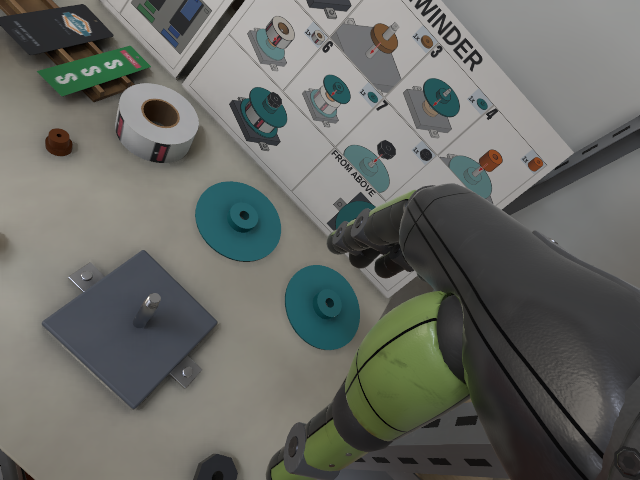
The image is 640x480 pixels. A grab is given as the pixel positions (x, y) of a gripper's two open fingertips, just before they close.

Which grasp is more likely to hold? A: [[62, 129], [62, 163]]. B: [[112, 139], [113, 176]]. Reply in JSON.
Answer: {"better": "A", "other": "misses"}

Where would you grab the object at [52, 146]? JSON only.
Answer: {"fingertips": [[32, 142], [85, 149]]}

